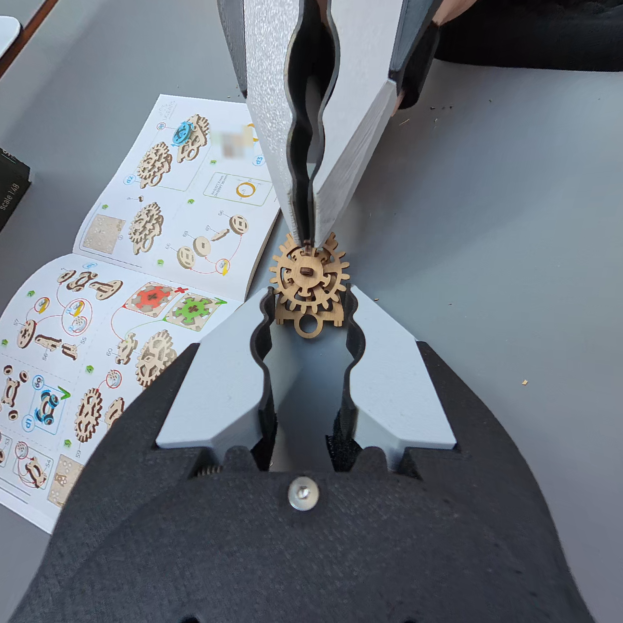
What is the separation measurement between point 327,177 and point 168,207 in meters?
0.139

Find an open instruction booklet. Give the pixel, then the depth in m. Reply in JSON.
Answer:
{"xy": [152, 269], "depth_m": 0.178}

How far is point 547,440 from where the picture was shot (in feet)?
0.403

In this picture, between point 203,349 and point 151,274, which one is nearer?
point 203,349

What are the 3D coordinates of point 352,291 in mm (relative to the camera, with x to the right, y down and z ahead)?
(19, -9, 123)

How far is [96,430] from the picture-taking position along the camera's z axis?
14.4 centimetres

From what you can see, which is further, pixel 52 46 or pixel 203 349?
pixel 52 46

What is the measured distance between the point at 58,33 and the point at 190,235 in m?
0.311

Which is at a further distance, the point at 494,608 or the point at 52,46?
the point at 52,46

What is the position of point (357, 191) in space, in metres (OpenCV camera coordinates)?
(0.030, -0.080, 0.173)

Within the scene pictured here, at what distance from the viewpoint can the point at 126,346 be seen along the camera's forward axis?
5.82 inches

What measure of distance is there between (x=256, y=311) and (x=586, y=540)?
171 mm

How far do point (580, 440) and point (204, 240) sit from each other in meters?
0.230

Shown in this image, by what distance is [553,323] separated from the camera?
13.6cm

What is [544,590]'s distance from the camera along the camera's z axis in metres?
0.042

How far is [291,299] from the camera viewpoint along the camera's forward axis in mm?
141

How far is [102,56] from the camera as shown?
25.0cm

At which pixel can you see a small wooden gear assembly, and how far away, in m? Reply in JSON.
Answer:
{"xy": [308, 286], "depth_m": 0.138}

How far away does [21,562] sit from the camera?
142mm

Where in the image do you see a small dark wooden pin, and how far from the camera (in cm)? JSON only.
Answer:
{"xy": [306, 244], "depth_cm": 12.5}
